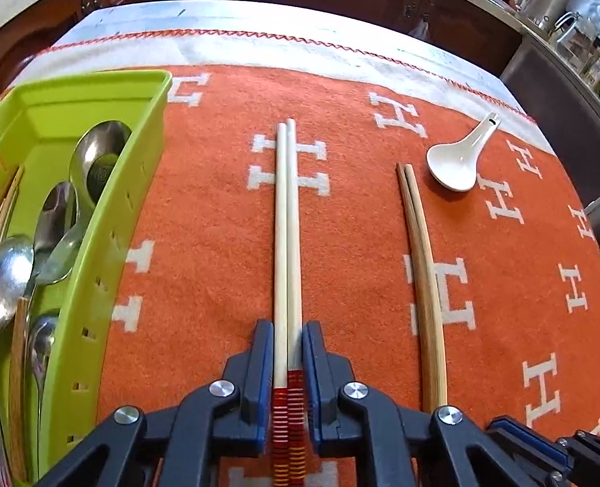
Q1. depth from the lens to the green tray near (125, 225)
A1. 11.9 centimetres

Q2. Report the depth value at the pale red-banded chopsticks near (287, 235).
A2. 14.8 centimetres

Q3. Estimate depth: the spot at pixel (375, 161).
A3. 19.3 centimetres

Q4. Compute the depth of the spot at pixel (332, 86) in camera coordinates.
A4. 22.7 centimetres

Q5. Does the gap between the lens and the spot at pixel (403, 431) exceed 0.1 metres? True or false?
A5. False

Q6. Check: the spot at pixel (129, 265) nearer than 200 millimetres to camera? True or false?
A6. True

